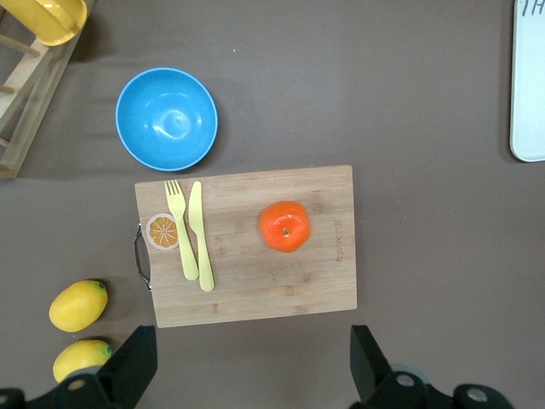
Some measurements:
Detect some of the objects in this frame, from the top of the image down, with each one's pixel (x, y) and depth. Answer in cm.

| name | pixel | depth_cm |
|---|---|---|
| wooden rack | [29, 89] | 45.2 |
| blue bowl | [166, 118] | 47.4 |
| yellow fork | [175, 200] | 49.2 |
| yellow knife | [195, 207] | 49.7 |
| orange slice | [161, 232] | 50.0 |
| wooden cutting board | [253, 280] | 52.6 |
| yellow lemon | [79, 305] | 47.9 |
| yellow lemon | [80, 354] | 49.9 |

